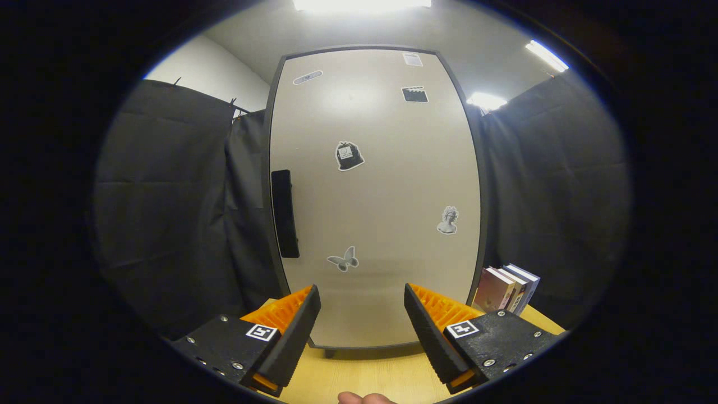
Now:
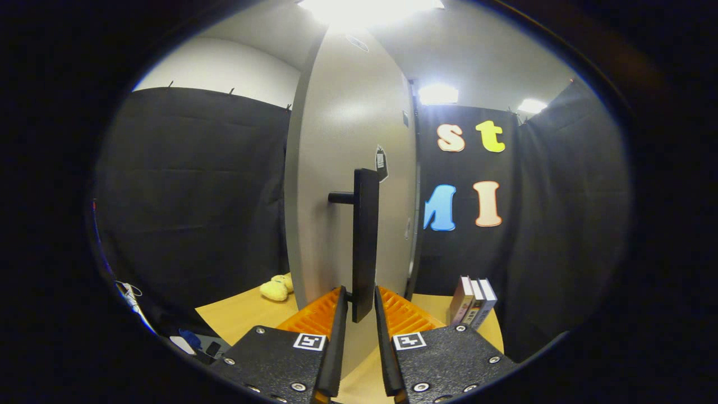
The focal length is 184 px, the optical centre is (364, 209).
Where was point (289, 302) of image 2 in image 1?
hidden
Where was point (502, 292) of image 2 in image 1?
hidden
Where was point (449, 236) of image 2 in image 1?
hidden
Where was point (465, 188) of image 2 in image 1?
hidden
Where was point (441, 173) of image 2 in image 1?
hidden
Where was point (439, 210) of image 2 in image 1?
hidden
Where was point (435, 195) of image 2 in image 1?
hidden
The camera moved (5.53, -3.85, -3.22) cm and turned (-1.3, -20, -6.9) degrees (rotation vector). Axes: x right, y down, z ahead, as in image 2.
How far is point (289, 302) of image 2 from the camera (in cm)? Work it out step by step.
In image 1: hidden, so can't triangulate
Depth by eye ≈ 64.8 cm
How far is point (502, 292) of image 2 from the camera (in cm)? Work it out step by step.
In image 1: hidden, so can't triangulate
Depth by eye ≈ 76.5 cm
